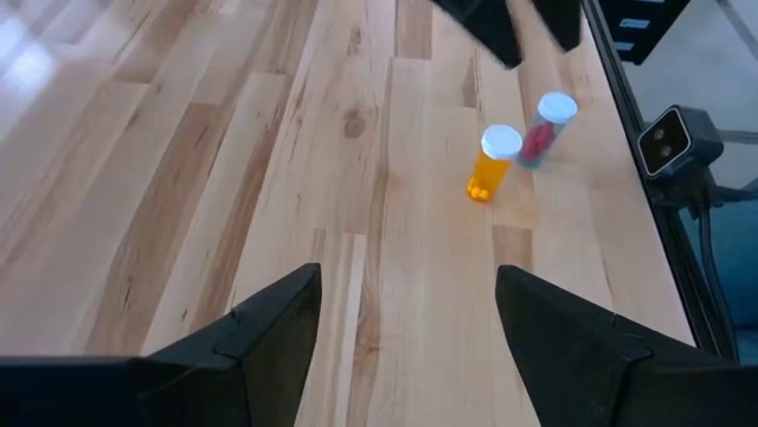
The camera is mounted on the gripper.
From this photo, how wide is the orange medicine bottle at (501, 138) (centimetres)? 2.3 centimetres, roughly.
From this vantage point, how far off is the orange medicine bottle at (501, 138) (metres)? About 0.262 metres from the camera.
